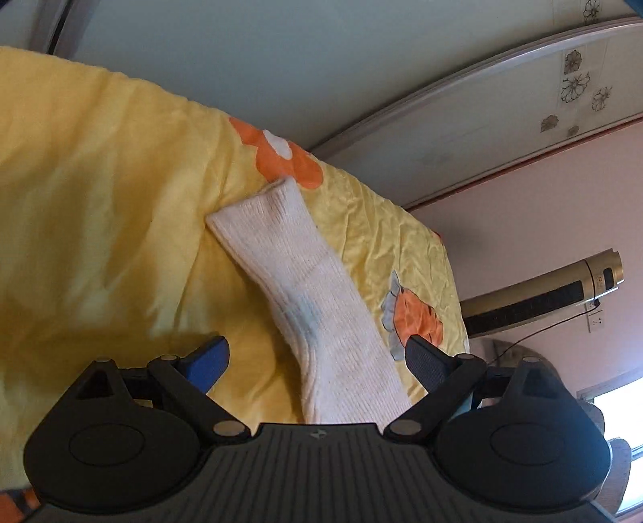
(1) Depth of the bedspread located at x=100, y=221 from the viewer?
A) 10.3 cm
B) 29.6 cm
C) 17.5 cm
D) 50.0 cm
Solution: A
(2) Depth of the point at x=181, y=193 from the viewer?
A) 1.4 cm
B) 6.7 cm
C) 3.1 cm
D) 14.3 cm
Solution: D
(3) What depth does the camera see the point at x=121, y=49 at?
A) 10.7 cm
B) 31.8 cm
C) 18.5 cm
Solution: B
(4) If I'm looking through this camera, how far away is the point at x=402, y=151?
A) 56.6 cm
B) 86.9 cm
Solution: B
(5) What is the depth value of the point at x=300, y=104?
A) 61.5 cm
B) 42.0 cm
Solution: A
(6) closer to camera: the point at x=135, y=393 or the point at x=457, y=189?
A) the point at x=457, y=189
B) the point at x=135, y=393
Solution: B
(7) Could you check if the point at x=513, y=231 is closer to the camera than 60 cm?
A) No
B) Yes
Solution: A
